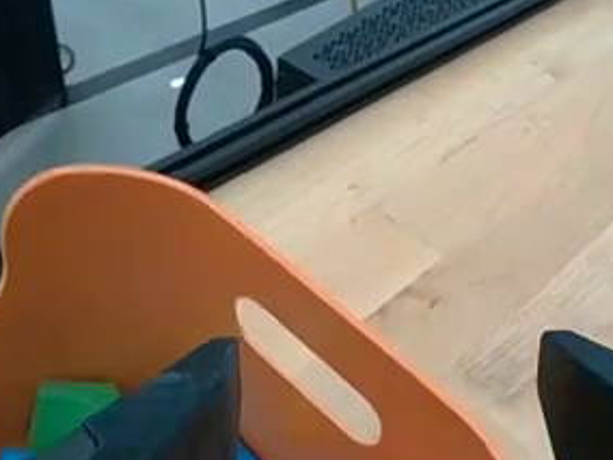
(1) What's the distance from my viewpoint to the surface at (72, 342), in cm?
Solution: ~24.8 cm
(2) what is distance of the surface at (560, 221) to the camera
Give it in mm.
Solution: ~394 mm
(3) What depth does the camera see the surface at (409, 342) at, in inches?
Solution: ~12.9 in
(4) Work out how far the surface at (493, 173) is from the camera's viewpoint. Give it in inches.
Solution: ~16.4 in
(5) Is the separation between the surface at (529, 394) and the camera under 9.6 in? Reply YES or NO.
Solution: NO
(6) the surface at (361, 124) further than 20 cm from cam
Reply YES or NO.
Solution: YES
